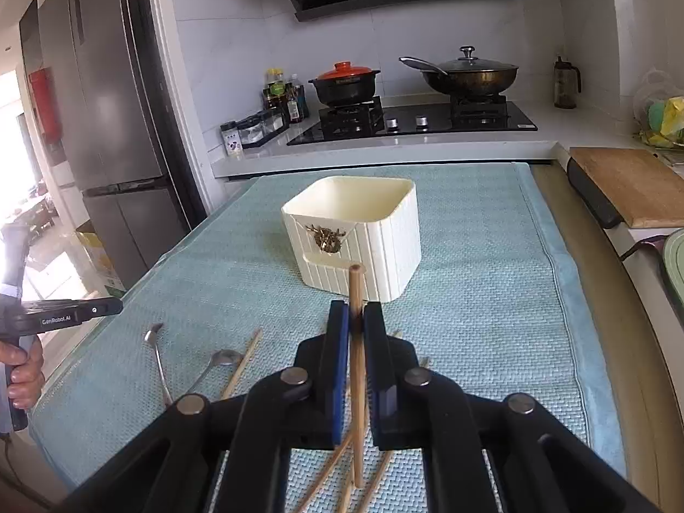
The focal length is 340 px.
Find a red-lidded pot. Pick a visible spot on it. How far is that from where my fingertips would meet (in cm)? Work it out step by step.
Where the fingertips would meet: at (357, 313), depth ≈ 12.9 cm
Red-lidded pot: at (343, 84), depth ≈ 104.1 cm
Ahead = object depth − fingertip depth = 104.1 − 12.9 = 91.2 cm
Right of the fingertips ≈ -3.5 cm
Down from the fingertips ≈ -48.6 cm
Straight-line distance = √(ahead² + right² + down²) = √(91.2² + (-3.5)² + (-48.6)²) = 103.4 cm
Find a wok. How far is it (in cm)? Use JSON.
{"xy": [470, 73], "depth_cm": 85.9}
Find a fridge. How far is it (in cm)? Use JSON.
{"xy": [103, 99], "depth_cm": 97.9}
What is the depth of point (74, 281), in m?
2.103
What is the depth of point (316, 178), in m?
0.885
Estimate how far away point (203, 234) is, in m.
0.720
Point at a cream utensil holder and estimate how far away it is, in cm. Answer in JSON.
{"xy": [359, 241], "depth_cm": 40.0}
